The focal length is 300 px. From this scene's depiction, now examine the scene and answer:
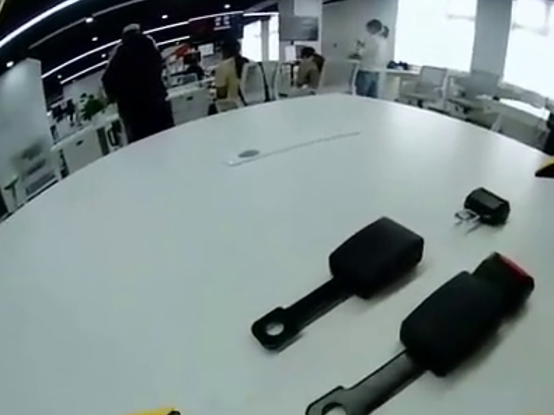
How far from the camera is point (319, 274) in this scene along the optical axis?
0.257m

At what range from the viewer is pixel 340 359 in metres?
0.181

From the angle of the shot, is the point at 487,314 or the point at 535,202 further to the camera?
the point at 535,202

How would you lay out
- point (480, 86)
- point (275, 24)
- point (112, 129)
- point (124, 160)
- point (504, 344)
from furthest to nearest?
point (275, 24), point (480, 86), point (112, 129), point (124, 160), point (504, 344)

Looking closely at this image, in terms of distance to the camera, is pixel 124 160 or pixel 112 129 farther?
pixel 112 129

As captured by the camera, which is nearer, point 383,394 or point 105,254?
point 383,394

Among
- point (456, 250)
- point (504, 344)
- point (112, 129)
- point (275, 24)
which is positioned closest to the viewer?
point (504, 344)

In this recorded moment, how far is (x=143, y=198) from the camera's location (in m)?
0.451

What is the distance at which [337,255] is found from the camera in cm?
23.8

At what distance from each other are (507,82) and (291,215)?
3884 mm

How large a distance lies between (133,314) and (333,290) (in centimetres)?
18.5

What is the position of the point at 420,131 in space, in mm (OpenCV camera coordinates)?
(317, -192, 623)

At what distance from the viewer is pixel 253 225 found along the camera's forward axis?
0.335 metres

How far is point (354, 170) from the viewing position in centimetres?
43.6

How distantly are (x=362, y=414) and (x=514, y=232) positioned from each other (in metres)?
0.294

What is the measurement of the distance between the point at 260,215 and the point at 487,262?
24.8 centimetres

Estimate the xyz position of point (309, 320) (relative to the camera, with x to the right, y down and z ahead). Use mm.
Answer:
(23, 85, 213)

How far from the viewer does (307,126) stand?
2.180ft

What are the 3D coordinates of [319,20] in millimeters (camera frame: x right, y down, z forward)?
(435, -2915, 3919)

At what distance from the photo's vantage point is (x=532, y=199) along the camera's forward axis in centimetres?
34.5

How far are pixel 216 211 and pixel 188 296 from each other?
0.141 m

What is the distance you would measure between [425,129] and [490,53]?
353.4cm

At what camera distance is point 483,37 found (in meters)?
2.699
